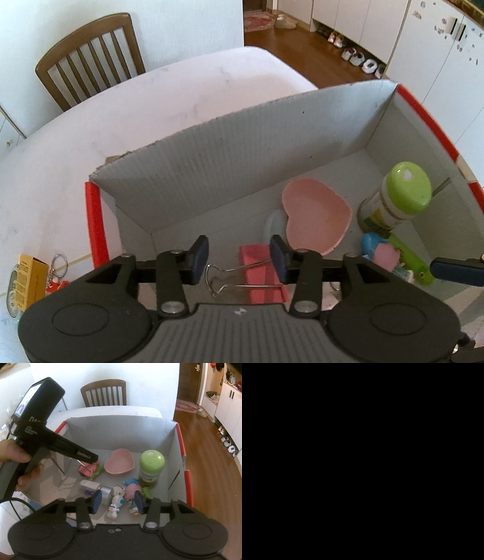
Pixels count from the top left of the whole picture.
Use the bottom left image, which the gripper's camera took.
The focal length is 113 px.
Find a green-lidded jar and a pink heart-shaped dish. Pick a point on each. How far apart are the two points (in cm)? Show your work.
Green-lidded jar: pixel (151, 466), depth ≈ 17.8 cm
Pink heart-shaped dish: pixel (119, 461), depth ≈ 26.5 cm
Offset in the image plane ≈ 5.2 cm
Depth offset = 26.5 - 17.8 = 8.7 cm
Distance = sqrt(offset in the image plane^2 + depth offset^2) = sqrt(5.2^2 + 8.7^2) = 10.1 cm
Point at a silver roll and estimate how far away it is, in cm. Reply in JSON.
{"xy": [106, 491], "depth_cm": 20.4}
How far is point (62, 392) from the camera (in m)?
0.112
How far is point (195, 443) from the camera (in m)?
1.313
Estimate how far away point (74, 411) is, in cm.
52.4
